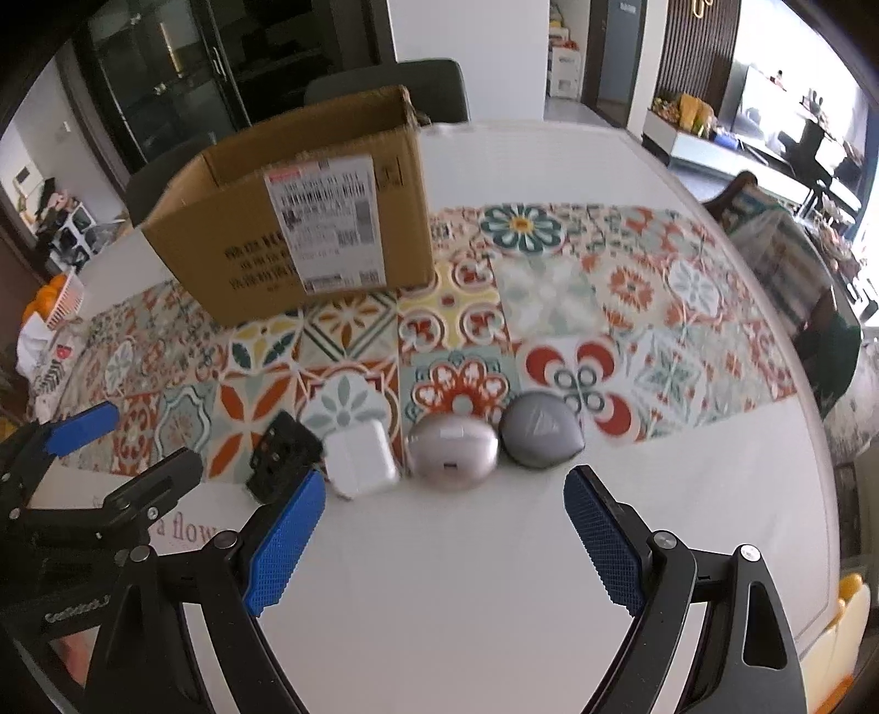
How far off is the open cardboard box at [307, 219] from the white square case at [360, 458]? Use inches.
Estimated: 6.9 inches.
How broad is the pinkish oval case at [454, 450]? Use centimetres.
5.8 centimetres or so.
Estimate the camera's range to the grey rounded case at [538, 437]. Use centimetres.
Depth: 21.0 centimetres.
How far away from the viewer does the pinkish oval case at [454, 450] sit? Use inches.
Its depth is about 8.2 inches.
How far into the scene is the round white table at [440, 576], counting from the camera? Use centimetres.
The camera is 19.8 centimetres from the round white table at [440, 576].
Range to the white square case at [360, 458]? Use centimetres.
About 21.0 centimetres from the camera.
